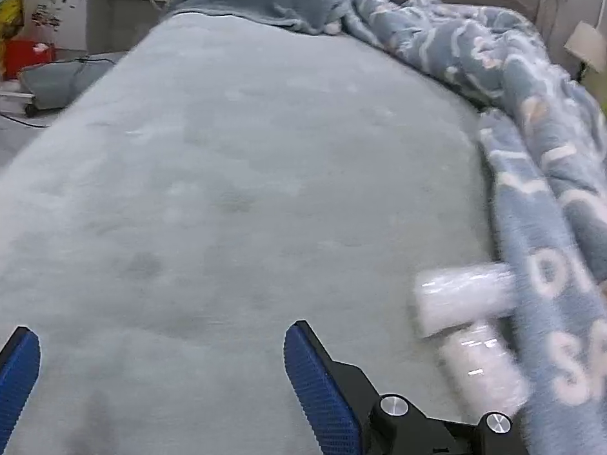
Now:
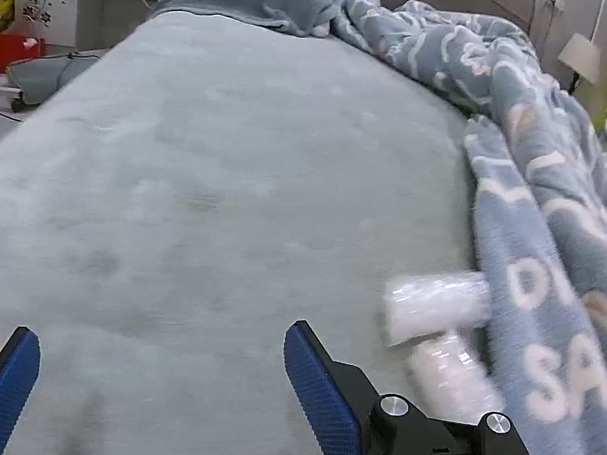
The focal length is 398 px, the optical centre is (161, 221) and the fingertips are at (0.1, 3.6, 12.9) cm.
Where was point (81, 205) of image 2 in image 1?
[117, 210]
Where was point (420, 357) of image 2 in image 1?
[452, 347]
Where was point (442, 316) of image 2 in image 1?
[470, 306]
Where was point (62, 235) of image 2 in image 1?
[101, 240]
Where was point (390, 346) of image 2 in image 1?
[423, 337]
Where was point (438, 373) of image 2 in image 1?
[470, 362]
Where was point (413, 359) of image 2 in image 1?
[445, 349]
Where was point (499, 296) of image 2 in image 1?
[522, 286]
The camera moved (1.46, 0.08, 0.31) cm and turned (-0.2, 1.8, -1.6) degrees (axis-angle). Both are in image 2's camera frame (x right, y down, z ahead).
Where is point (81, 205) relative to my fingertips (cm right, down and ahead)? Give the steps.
Match in image 1: (117, 210)
Lens distortion: small
Corrected for the turn = (117, 210) rotated by (0.2, -1.8, 1.6) degrees = (105, 207)
Parallax in x = 105 - 81 = 24 px
Pixels from centre = 105 - 161 = -56 px
Depth = (focal length * move right - pixels from centre * move ahead) / parallax = (398 * 1.46 - (-56) * 0.31) / 24 = (581.08 - (-17.36)) / 24 = 598.44 / 24 = 24.9 cm
Right of the camera = (x - centre x) * depth / focal length = (81 - 161) * 24.9 / 398 = -5.0 cm
Down from the camera = (y - centre y) * depth / focal length = (205 - 221) * 24.9 / 398 = -1.0 cm
Offset = (right, down, depth) - fingertips = (-5.0, -1.0, 24.9) - (0.1, 3.6, 12.9) = (-5.1, -4.6, 12.0) cm
If I closed now, would that point be between the fingertips? no
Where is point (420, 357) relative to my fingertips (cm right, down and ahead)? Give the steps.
Match in image 1: (452, 347)
Lens distortion: too large to triangulate
Depth by eye ~ 16.6 cm
Right of the camera ~ 13.5 cm
Down from the camera ~ 7.1 cm
Offset = (right, down, depth) - fingertips = (13.5, 7.1, 16.6) - (0.1, 3.6, 12.9) = (13.4, 3.5, 3.7) cm
If I closed now, would that point be between the fingertips? no
